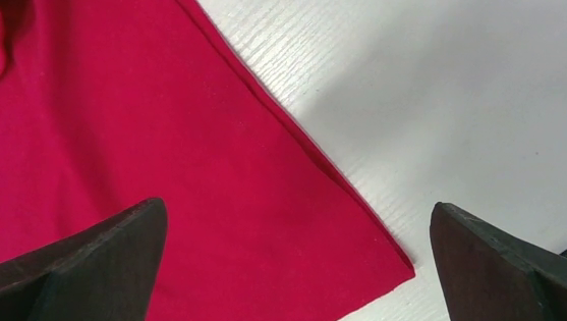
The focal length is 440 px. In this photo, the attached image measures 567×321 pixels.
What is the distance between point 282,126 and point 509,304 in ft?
0.481

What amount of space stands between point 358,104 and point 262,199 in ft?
0.230

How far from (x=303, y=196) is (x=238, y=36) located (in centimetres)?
8.6

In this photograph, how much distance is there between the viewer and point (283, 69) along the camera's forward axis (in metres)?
0.214

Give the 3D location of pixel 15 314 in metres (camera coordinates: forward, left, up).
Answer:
(0.073, 0.043, -0.025)

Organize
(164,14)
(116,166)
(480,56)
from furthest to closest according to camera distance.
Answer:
(116,166)
(164,14)
(480,56)

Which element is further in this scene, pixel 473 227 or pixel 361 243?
pixel 361 243

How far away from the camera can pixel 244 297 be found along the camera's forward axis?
249 mm

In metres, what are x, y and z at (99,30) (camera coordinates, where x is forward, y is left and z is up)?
(0.228, 0.093, 0.066)

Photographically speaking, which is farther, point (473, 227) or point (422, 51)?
point (422, 51)

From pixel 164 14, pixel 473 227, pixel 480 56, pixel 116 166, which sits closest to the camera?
pixel 473 227

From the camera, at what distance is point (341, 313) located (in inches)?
9.44

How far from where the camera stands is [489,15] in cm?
19.1

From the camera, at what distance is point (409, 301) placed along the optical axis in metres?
0.231

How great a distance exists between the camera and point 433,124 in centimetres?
20.7

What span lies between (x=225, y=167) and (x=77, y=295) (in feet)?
0.470

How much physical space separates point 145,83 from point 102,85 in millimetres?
24

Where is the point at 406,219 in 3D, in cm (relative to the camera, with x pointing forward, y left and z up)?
(22.0, -6.2, -3.0)

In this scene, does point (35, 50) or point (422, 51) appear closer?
point (422, 51)

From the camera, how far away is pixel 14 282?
7.9cm

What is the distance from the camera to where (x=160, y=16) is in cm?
22.0

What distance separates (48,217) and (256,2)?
0.171 m

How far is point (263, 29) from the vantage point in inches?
8.33
